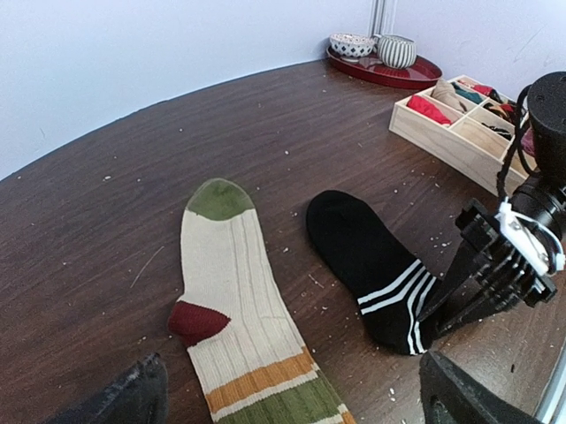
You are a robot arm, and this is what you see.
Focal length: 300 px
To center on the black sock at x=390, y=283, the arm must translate right.
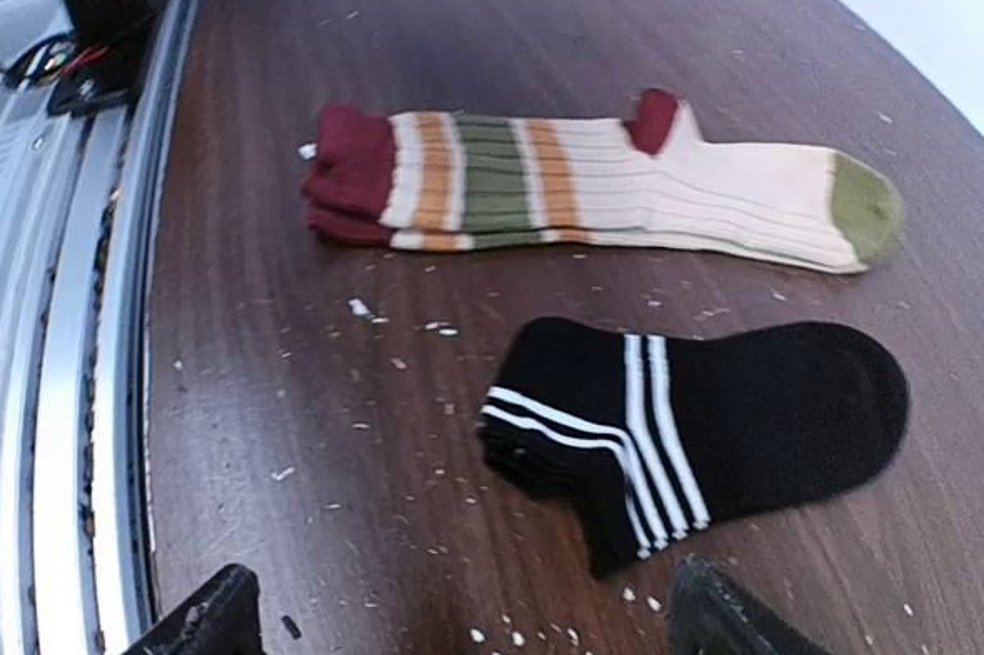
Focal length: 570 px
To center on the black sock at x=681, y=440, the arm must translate right.
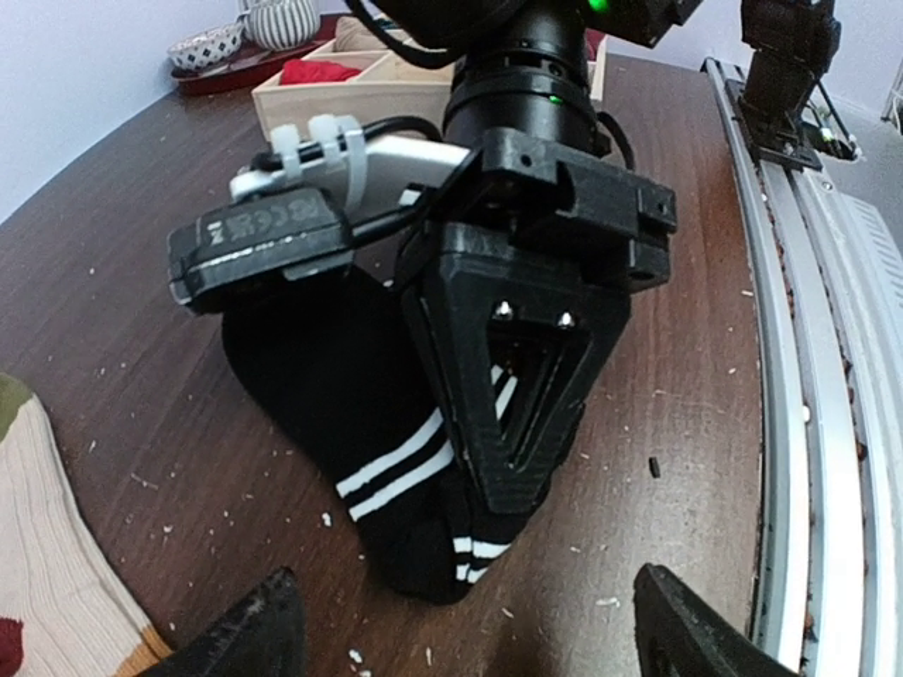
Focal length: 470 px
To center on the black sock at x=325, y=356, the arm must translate left.
